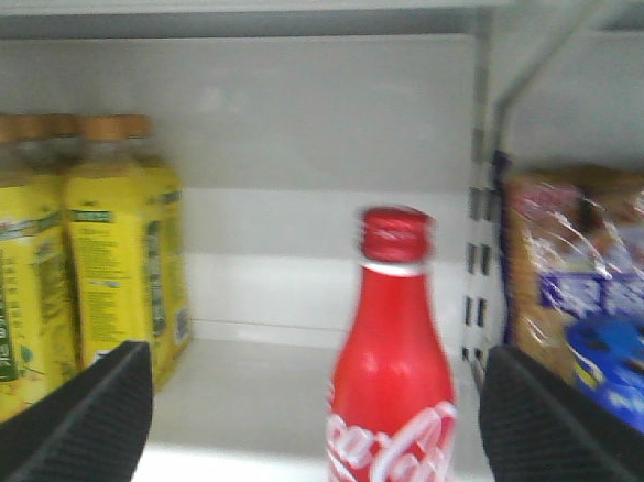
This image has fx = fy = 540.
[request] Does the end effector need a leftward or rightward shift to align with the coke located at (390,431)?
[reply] right
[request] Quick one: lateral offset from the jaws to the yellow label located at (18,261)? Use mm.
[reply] left by 196 mm
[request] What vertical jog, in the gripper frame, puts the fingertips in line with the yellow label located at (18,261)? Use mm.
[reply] down by 64 mm
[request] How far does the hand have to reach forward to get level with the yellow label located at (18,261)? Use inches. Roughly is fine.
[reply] 9 in
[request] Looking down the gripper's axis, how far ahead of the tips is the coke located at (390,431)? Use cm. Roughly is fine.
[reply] 7 cm
